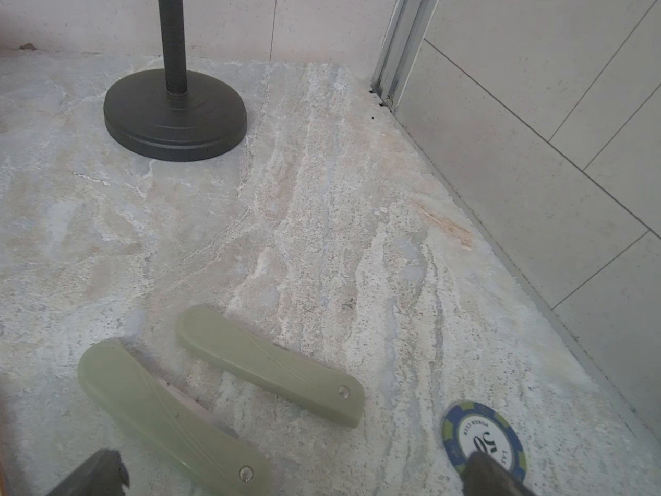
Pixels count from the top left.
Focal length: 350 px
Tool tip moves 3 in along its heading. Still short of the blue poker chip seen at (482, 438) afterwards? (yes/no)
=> No.
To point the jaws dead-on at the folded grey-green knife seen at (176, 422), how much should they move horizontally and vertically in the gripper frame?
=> 2.0 in left, then 1.5 in down.
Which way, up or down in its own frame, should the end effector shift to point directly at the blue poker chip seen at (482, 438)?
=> Down.
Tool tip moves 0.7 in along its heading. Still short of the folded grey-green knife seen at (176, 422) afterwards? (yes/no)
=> Yes.
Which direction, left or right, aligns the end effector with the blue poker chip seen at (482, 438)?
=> Right.
